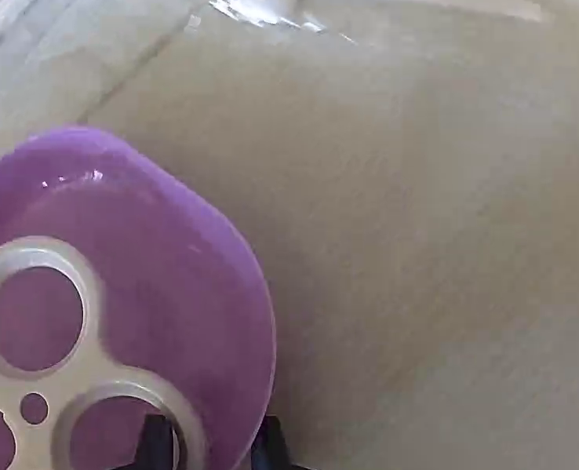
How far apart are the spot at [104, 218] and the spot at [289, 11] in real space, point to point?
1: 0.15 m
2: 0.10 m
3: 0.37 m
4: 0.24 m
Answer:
2
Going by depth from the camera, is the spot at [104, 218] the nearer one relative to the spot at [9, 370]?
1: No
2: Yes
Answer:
1
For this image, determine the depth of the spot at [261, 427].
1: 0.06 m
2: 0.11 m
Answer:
2
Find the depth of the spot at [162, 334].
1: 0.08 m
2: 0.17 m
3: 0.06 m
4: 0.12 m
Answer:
4
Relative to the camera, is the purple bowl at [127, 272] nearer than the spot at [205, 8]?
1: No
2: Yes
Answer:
2
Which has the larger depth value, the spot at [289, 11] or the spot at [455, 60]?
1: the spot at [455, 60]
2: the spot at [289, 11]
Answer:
2
